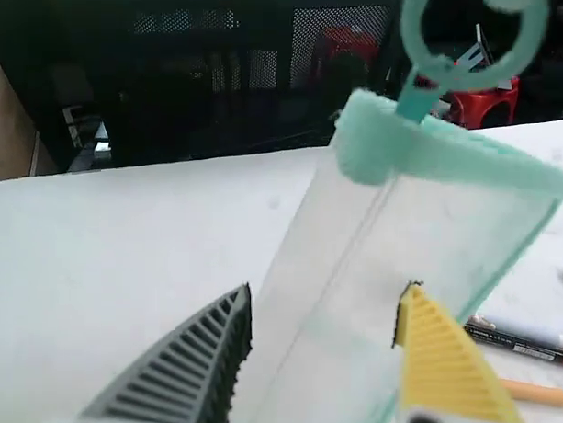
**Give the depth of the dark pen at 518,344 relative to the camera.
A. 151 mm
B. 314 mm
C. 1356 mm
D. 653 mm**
B.

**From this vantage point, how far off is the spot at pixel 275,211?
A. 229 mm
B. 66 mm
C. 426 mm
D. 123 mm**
C.

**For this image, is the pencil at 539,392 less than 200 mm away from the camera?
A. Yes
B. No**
B.

